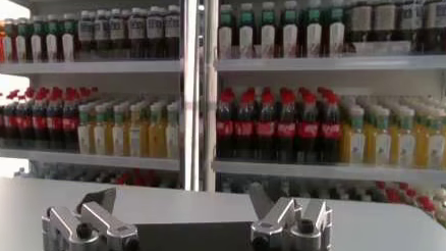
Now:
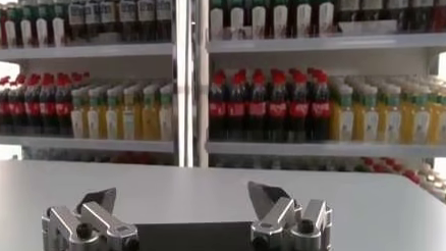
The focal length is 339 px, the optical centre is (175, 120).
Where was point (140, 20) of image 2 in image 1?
[148, 37]
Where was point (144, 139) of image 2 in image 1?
[150, 156]
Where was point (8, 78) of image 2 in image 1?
[17, 91]
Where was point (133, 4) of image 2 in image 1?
[142, 21]
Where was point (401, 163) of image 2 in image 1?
[415, 188]
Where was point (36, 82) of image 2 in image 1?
[44, 96]
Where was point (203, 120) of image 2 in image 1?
[210, 139]
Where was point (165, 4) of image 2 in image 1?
[174, 22]
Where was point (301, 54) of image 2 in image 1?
[311, 74]
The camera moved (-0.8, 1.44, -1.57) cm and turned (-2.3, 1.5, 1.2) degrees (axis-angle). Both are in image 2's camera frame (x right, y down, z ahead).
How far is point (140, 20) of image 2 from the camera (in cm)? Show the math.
Same point in image 1: (148, 37)
Lens distortion: small
Without the rotation = (148, 37) rotated by (2.3, -1.5, -1.2) degrees = (137, 23)
Parallax in x = 137 − 140 = -3 px, too small to triangulate
Estimated depth ≈ 128.2 cm
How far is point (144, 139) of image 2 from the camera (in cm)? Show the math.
Same point in image 1: (150, 156)
Lens distortion: small
Without the rotation = (150, 156) rotated by (2.3, -1.5, -1.2) degrees = (142, 143)
Parallax in y = 143 − 139 = 4 px, too small to triangulate
Estimated depth ≈ 130.1 cm
